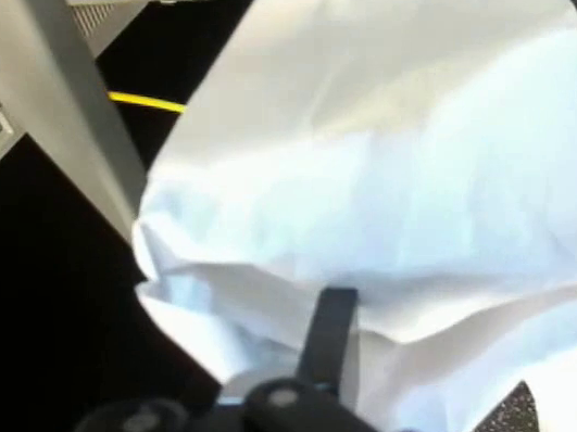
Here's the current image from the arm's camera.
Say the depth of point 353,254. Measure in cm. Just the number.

16.6

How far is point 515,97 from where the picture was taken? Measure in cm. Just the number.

15.9

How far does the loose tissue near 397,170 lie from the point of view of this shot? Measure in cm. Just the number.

16.2

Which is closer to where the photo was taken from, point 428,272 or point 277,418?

point 277,418

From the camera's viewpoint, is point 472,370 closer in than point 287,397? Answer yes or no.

no

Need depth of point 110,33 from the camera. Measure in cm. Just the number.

61.6

